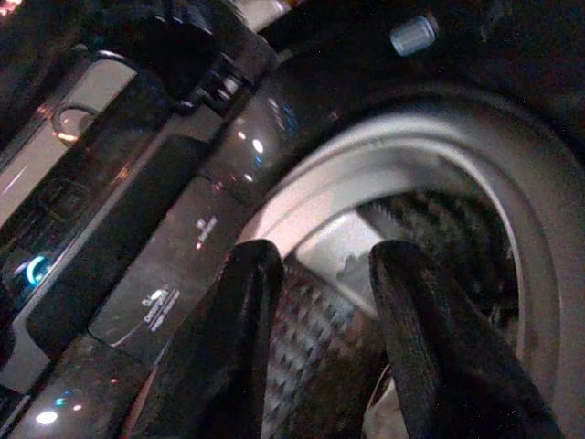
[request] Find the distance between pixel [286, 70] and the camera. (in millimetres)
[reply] Looks like 434 mm.
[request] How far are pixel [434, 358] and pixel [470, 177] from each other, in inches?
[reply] It comes to 11.4 in.
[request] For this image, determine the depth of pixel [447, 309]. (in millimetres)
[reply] 68 mm or so.
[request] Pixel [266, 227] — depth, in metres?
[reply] Approximately 0.515 m.
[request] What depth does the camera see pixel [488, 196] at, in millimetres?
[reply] The depth is 273 mm.
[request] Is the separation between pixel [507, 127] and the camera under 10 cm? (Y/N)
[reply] N
